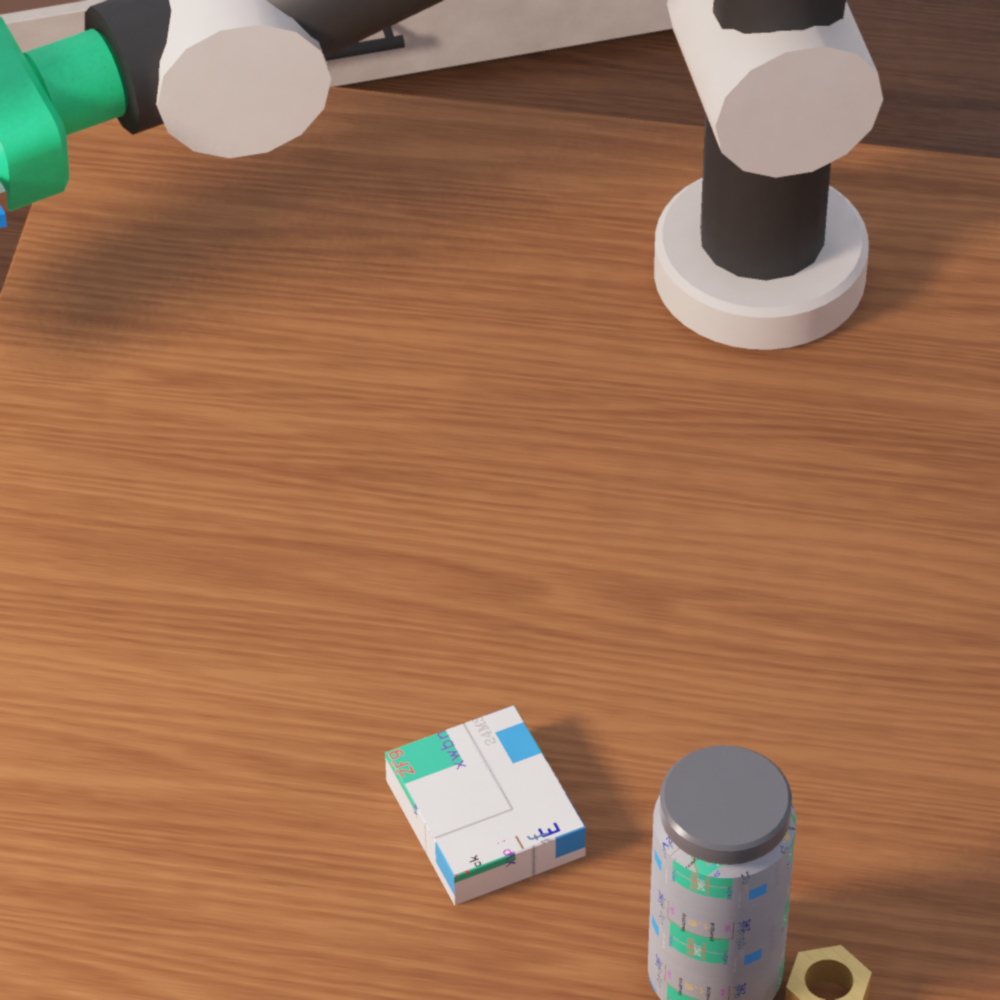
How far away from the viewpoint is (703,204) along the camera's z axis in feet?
7.283

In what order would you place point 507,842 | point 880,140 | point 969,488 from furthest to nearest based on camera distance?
point 880,140 > point 969,488 > point 507,842

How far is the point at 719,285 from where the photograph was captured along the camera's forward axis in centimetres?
222.4

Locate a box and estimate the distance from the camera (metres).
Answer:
(485, 804), 1.988 metres

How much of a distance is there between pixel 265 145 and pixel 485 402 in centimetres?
21.2

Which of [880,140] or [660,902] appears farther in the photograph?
[880,140]

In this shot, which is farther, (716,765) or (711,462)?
(711,462)

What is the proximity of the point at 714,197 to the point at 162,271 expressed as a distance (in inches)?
13.37

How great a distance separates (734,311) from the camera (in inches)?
87.17

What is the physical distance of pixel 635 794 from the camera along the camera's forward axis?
2025 mm

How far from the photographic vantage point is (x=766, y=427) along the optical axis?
2.197 meters

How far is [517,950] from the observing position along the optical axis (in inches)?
77.14

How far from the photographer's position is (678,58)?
3.292 metres

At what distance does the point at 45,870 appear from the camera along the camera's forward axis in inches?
78.54

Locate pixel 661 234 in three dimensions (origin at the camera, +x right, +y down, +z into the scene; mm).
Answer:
(96, -157, 2253)

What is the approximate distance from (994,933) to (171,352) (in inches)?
24.08

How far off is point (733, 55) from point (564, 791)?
41.9cm

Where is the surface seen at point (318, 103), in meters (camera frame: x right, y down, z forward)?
(-0.100, -0.219, 2.096)
